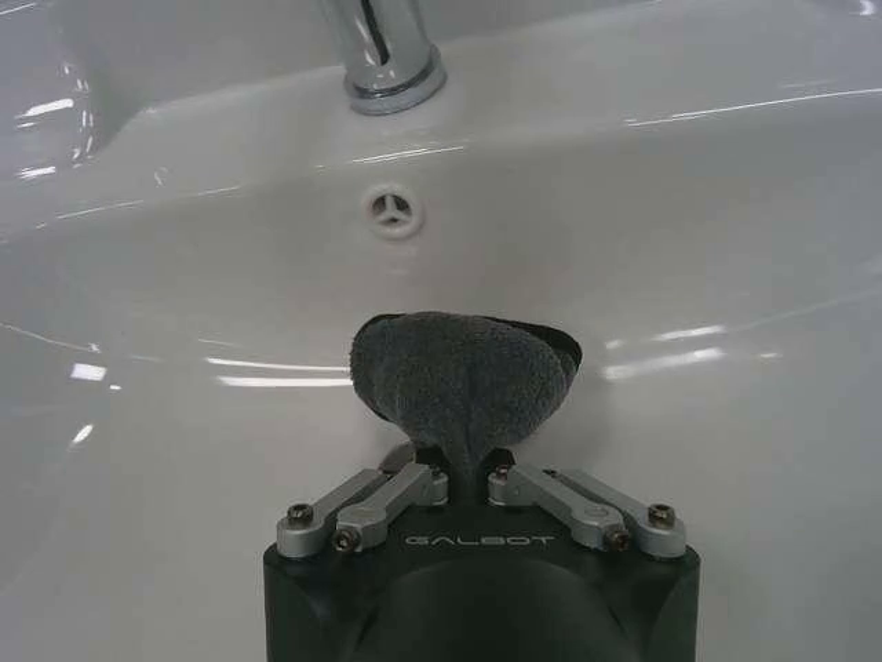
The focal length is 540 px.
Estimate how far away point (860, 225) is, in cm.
20.8
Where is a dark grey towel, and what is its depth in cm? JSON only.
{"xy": [470, 385], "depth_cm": 16.7}
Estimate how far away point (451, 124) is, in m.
0.24
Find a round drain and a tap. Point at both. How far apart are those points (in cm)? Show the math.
Round drain: at (393, 210), depth ≈ 25.2 cm
Tap: at (393, 65), depth ≈ 24.7 cm
Offset in the image plane ≈ 6.6 cm
Depth offset = 25.2 - 24.7 = 0.5 cm
Straight-line distance = sqrt(offset in the image plane^2 + depth offset^2) = sqrt(6.6^2 + 0.5^2) = 6.6 cm
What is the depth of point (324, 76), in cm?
29.4
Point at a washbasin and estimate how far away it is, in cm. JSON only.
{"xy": [644, 178], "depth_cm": 22.2}
